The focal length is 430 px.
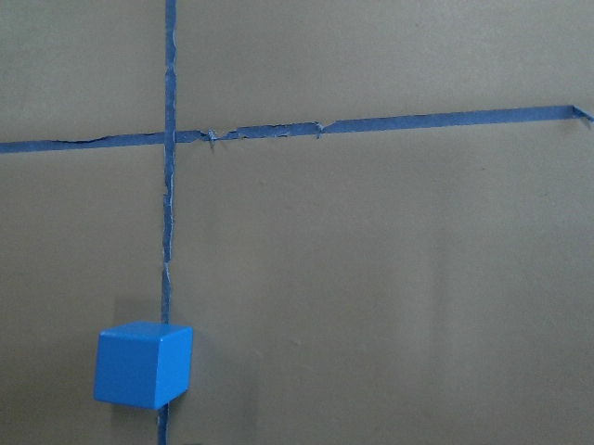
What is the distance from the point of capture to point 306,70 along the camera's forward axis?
13.40 inches

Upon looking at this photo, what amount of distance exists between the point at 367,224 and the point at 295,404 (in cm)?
14.6

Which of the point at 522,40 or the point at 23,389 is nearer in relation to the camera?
the point at 522,40

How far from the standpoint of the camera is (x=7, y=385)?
372mm

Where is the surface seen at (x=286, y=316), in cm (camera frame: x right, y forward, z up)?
(-0.9, 32.9, -7.3)

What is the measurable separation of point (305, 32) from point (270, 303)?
21.7 centimetres

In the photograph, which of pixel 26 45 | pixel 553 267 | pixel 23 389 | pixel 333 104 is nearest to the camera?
pixel 553 267

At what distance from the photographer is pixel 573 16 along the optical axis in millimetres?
305

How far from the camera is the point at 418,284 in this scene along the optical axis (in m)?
0.312

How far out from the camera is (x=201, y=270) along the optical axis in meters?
0.346

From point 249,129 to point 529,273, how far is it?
0.234 meters

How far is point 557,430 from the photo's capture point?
0.288 metres

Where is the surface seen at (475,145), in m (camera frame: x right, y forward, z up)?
(0.129, 0.311, 0.055)

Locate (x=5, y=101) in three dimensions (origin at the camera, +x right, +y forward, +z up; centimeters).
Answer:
(-27.0, 39.4, 11.1)

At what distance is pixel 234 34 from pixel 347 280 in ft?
0.724

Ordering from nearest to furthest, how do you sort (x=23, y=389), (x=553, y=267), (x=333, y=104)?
(x=553, y=267) → (x=333, y=104) → (x=23, y=389)

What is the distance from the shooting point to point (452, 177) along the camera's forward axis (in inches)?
12.32

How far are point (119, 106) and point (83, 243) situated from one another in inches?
4.82

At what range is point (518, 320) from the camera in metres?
0.297

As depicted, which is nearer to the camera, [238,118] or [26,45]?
[238,118]

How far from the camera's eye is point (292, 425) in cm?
32.2

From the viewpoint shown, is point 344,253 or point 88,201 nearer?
point 344,253

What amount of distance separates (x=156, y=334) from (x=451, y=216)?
0.229 m
